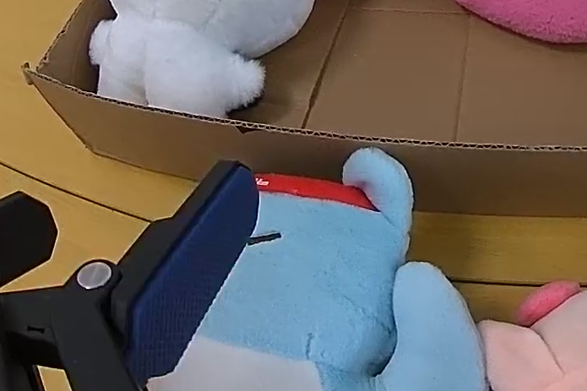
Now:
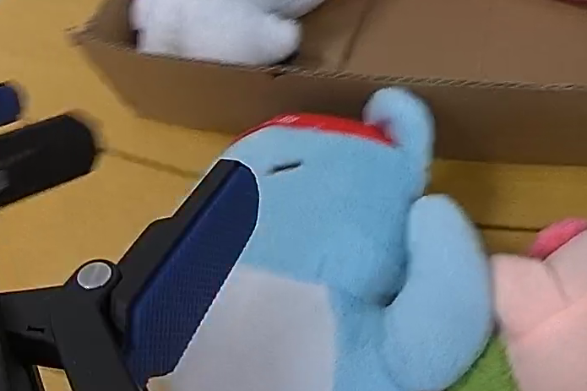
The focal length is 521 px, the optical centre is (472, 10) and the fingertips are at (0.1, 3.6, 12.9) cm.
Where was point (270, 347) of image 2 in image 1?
out of view
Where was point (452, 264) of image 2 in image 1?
[443, 336]
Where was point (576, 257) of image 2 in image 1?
[569, 327]
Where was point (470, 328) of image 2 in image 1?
out of view
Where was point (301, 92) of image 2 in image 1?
[272, 148]
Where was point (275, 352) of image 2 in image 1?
out of view
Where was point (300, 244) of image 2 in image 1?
[286, 321]
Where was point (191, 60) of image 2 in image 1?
[155, 109]
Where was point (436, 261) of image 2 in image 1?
[426, 332]
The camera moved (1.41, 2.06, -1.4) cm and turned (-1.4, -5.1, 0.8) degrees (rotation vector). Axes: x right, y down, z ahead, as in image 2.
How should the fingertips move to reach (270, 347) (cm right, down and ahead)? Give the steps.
Match in image 1: out of view, so can't triangulate
Depth by eye ≈ 15.3 cm
Right of the camera ≈ -7.5 cm
Down from the camera ≈ 12.6 cm
From the fingertips = (right, down, depth) − fingertips = (-7.5, 12.6, 15.3) − (0.1, 3.6, 12.9) = (-7.6, 9.0, 2.4) cm
Would closing now pinch that exact spot? no
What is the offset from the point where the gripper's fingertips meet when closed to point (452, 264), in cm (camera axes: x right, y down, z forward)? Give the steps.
Match in image 1: (443, 336)
Lens distortion: too large to triangulate
Depth by eye ≈ 19.0 cm
Right of the camera ≈ -0.8 cm
Down from the camera ≈ 10.1 cm
From the fingertips = (right, down, depth) − fingertips = (-0.8, 10.1, 19.0) − (0.1, 3.6, 12.9) = (-0.9, 6.5, 6.1) cm
Would closing now pinch that exact spot? no
